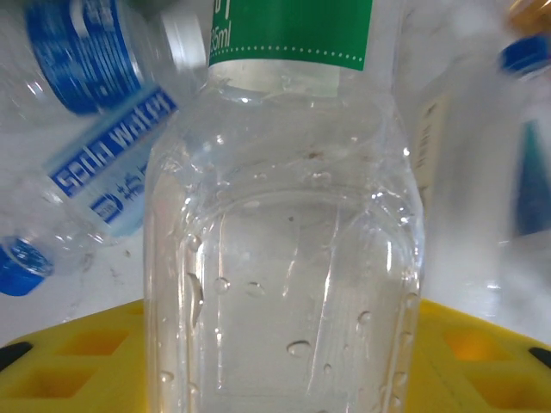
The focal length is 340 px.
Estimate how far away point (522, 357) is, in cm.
6.1
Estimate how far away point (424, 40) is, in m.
0.27
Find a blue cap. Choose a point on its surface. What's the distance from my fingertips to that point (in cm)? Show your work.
Where the fingertips would meet: at (277, 310), depth ~ 9.5 cm
Blue cap: at (23, 267), depth ~ 18.3 cm
Ahead = object depth - fingertip depth = 18.3 - 9.5 = 8.8 cm
Right of the fingertips ~ -13.8 cm
Down from the fingertips ~ 0.4 cm
Distance = sqrt(ahead**2 + right**2 + down**2) = sqrt(8.8**2 + (-13.8)**2 + 0.4**2) = 16.4 cm
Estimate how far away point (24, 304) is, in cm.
21.8
